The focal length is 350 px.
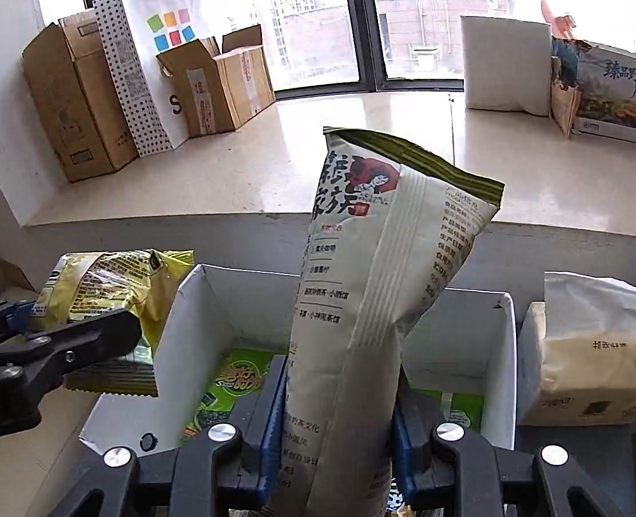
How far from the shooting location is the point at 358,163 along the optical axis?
0.116 metres

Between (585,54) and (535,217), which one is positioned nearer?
(535,217)

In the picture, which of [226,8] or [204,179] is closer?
[204,179]

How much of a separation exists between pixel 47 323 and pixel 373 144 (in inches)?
6.84

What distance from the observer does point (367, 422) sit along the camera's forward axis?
0.275ft

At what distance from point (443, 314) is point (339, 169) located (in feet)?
0.629

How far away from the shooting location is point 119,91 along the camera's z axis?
0.612 meters

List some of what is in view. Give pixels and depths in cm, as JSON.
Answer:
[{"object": "yellow bag", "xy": [110, 281], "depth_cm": 15.5}, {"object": "tissue pack", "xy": [596, 366], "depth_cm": 20.5}]

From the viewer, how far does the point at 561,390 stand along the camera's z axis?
20.8cm

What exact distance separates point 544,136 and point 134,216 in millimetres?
624

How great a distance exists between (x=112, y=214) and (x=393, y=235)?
1.720ft

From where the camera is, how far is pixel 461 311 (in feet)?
0.851

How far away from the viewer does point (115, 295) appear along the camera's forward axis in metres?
0.149

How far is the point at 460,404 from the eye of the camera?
11.00 inches

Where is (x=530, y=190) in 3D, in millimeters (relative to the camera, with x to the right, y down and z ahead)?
(228, -77, 326)

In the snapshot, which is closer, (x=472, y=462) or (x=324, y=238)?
(x=472, y=462)

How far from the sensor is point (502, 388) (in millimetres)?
211

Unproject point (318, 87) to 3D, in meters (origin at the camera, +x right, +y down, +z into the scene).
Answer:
(-0.001, -0.427, 0.807)
